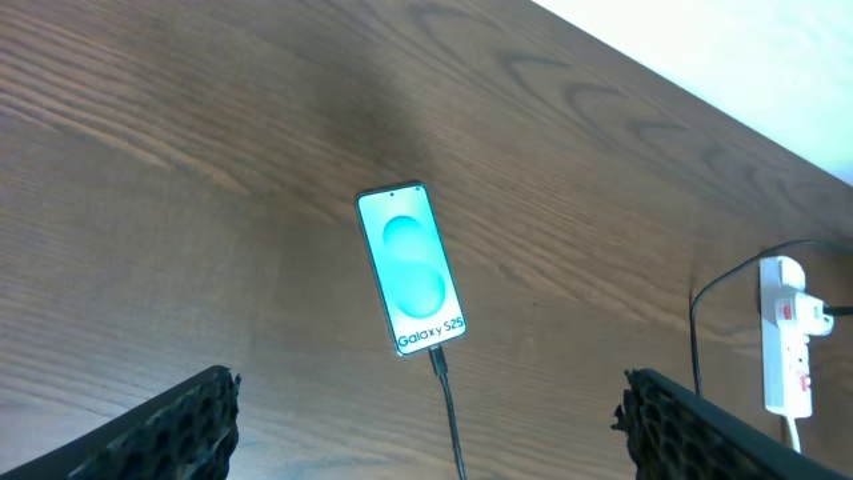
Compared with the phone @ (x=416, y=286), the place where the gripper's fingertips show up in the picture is lower.
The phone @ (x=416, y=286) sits 29.1 centimetres from the gripper's fingertips.
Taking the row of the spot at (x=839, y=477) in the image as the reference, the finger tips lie above it.
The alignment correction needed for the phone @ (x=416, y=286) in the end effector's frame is 1.2 centimetres to the left and 13.4 centimetres down.
